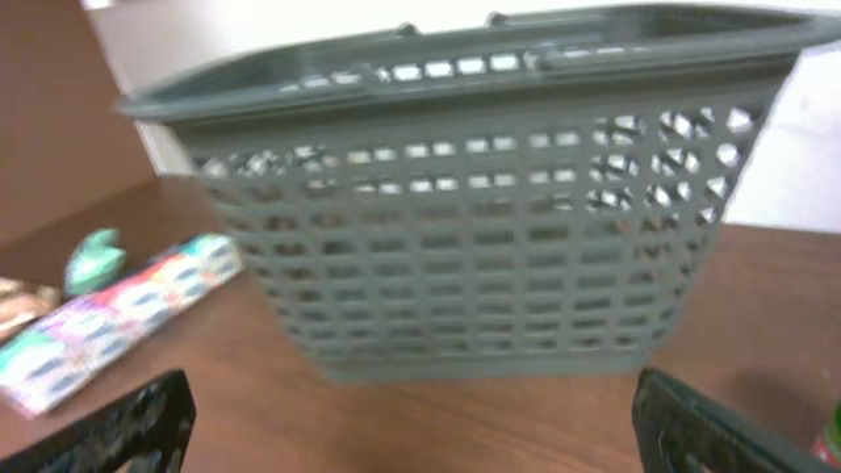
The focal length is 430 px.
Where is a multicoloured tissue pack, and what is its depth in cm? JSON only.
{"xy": [74, 342], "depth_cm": 43.2}
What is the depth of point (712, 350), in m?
0.393
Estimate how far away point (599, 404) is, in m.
0.359
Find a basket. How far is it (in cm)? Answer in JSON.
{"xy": [471, 179], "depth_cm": 25.8}
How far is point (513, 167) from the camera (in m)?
0.250
